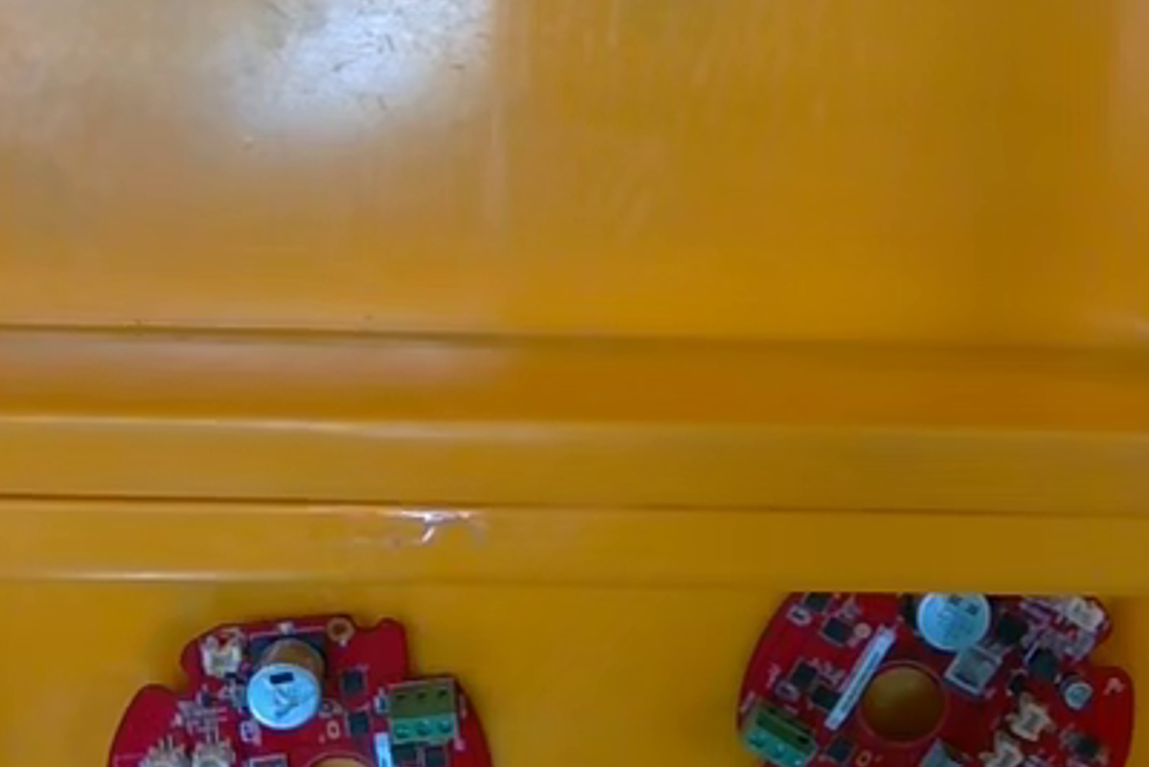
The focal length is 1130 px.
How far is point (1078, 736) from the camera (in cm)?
26.3
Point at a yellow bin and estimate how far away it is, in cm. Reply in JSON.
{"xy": [489, 182], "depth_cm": 24.2}
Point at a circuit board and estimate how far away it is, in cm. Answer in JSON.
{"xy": [1006, 736], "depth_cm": 26.4}
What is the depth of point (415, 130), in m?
0.239
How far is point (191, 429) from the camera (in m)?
0.192
